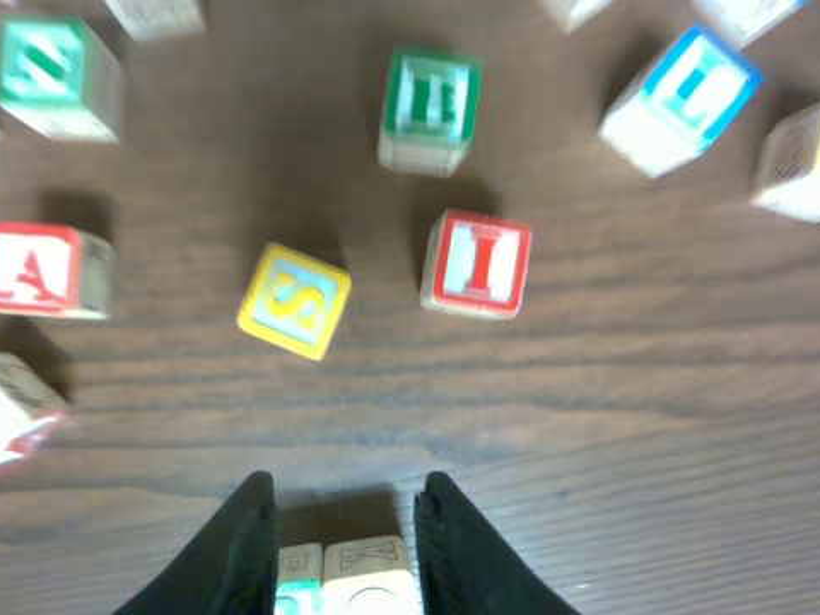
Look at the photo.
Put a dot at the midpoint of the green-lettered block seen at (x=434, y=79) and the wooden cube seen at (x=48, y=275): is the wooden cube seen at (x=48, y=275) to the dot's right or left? left
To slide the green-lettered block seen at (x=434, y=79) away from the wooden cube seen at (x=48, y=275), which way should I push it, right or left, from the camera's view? right
